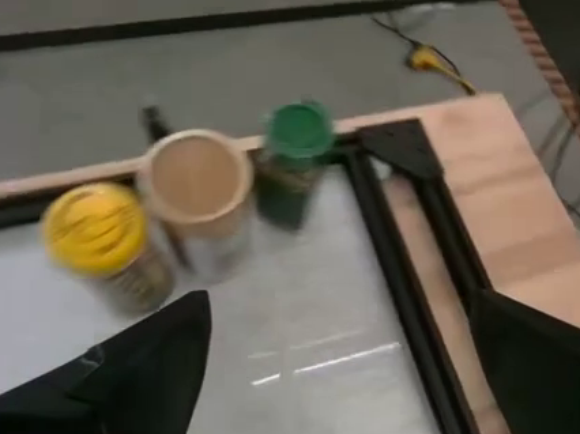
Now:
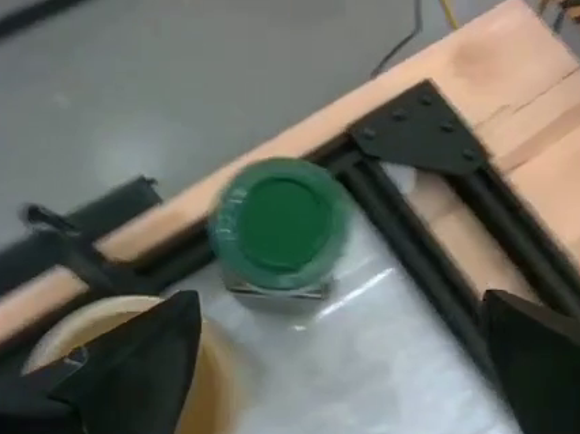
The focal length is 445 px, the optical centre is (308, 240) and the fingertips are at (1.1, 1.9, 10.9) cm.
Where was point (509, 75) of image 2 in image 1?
[479, 138]
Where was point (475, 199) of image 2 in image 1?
[427, 201]
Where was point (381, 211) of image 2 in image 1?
[363, 188]
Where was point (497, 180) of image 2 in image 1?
[445, 192]
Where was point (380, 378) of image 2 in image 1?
[329, 305]
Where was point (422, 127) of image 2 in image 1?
[405, 144]
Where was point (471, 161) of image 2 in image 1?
[431, 172]
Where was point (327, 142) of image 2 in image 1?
[340, 134]
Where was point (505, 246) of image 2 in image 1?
[438, 237]
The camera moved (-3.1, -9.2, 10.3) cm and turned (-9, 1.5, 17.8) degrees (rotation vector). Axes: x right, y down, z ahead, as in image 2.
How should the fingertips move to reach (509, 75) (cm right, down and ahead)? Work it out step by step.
Match in image 1: (479, 138)
Lens distortion: small
Without the rotation = (479, 138) rotated by (9, -1.5, -17.8) degrees = (423, 14)
Parallax in x = 423 - 509 = -86 px
Pixels from centre = 423 - 308 = 115 px
Depth = (focal length * move right - pixels from centre * move ahead) / parallax = (445 * (-3.1) - 115 * 10.3) / (-86) = (-1379.5 - 1184.5) / (-86) = -2564 / (-86) = 29.8 cm
Right of the camera ~ 13.6 cm
Down from the camera ~ -11.2 cm
From the fingertips = (right, down, depth) - fingertips = (13.6, -11.2, 29.8) - (1.1, 1.9, 10.9) = (12.5, -13.1, 18.9) cm
Between the fingers? no
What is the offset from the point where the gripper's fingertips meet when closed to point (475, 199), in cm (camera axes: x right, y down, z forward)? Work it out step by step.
Match in image 1: (427, 201)
Lens distortion: small
Without the rotation = (427, 201) rotated by (9, -1.5, -17.8) degrees = (389, 96)
Parallax in y = 96 - 199 = -103 px
Pixels from centre = 96 - 240 = -144 px
Depth = (focal length * move down - pixels from centre * move ahead) / parallax = (445 * (-9.2) - (-144) * 10.3) / (-103) = (-4094 - (-1483.2)) / (-103) = -2610.8 / (-103) = 25.3 cm
Right of the camera = (x - centre x) * depth / focal length = (475 - 308) * 25.3 / 445 = 9.5 cm
Down from the camera = (y - centre y) * depth / focal length = (199 - 240) * 25.3 / 445 = -2.3 cm
From the fingertips = (right, down, depth) - fingertips = (9.5, -2.3, 25.3) - (1.1, 1.9, 10.9) = (8.4, -4.2, 14.4) cm
Between the fingers? no
